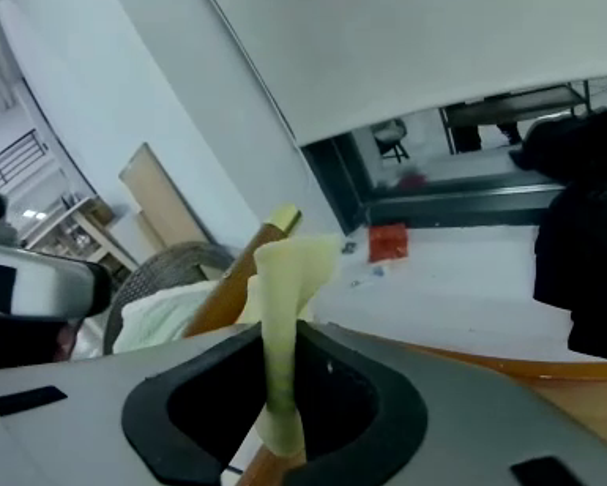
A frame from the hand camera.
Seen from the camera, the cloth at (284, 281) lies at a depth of 102 mm.
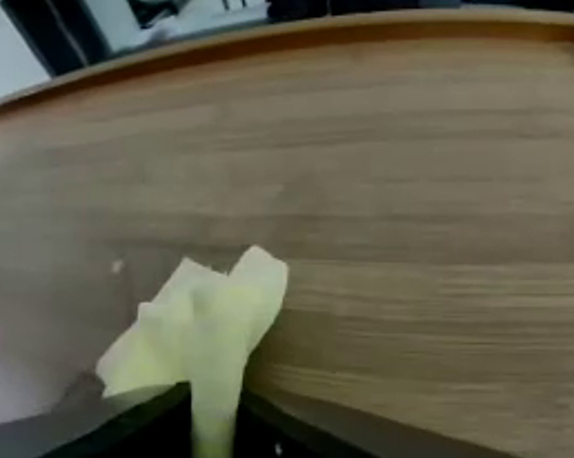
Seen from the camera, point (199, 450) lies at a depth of 93 mm.
